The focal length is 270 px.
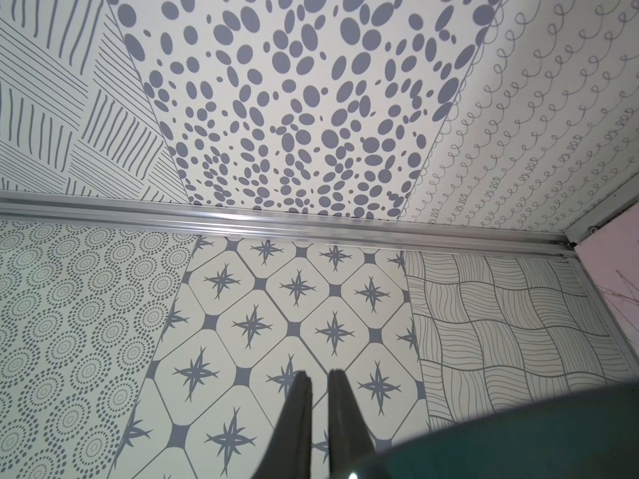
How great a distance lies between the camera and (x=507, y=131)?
311mm

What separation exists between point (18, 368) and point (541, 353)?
0.658m

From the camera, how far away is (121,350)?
333 millimetres

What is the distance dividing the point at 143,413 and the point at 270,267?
21.7 cm

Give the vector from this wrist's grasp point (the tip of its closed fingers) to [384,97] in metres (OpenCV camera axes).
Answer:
(0.069, -0.192, 0.189)

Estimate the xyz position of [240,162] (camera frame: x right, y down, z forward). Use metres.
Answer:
(-0.107, -0.098, 0.362)

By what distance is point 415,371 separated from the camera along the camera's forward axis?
34.7cm

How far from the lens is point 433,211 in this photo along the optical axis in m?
0.423

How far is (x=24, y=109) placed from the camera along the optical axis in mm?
313

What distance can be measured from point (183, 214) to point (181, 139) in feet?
0.413

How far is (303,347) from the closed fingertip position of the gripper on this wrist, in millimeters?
271

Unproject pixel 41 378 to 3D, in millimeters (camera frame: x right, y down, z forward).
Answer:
(-318, 149, 310)

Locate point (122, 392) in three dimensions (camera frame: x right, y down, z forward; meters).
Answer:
(-0.225, 0.163, 0.310)

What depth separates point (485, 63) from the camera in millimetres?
256

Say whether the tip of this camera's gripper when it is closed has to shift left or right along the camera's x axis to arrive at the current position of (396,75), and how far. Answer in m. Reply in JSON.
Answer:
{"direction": "right", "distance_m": 0.077}

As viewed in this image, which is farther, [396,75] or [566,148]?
[566,148]

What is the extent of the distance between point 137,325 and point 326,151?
324mm

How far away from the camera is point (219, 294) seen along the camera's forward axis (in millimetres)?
383

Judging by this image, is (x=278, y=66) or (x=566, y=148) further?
(x=566, y=148)

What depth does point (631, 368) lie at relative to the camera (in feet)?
1.208

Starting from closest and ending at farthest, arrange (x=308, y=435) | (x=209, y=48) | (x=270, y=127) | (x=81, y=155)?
1. (x=308, y=435)
2. (x=209, y=48)
3. (x=270, y=127)
4. (x=81, y=155)

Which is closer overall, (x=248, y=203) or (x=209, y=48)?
(x=209, y=48)

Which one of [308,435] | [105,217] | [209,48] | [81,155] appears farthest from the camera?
[105,217]

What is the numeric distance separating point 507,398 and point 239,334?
34.7cm

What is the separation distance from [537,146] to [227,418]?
47.0 centimetres

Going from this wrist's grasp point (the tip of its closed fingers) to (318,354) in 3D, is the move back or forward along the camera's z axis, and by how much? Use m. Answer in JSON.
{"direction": "forward", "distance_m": 0.253}

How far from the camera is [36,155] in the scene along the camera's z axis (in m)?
0.365
